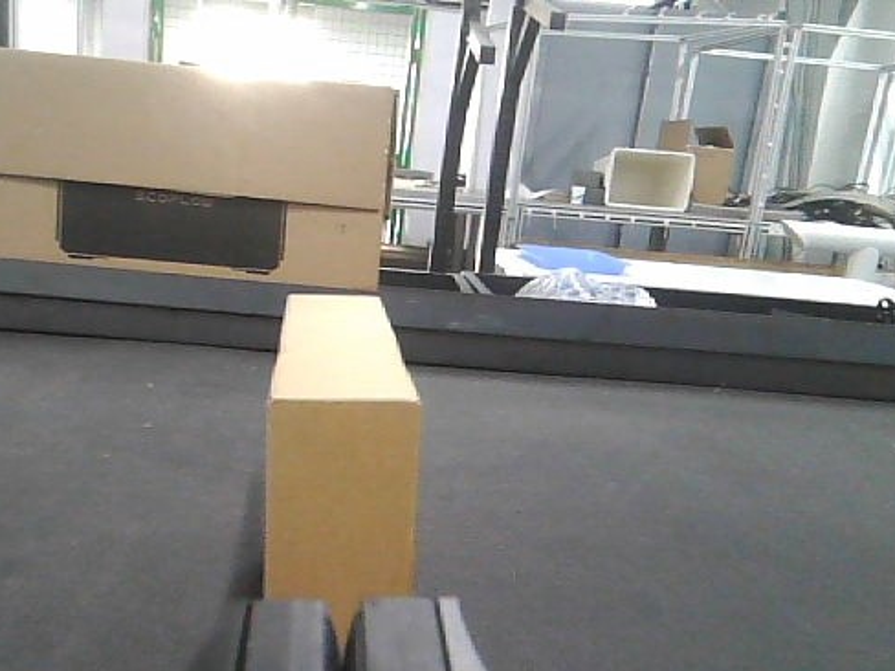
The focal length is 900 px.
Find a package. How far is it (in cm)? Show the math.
Position in the image: (87, 160)
Edges: (156, 270), (176, 66)
Size in pixels = √((176 − 156)² + (270 − 66)²) = 205 px
Physical size ≈ 22.0 cm
Depth = focal length × physical size / size in pixels = 900 × 22.0 / 205 = 96.6 cm
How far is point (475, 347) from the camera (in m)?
1.019
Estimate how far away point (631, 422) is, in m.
0.870
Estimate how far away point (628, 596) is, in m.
0.529
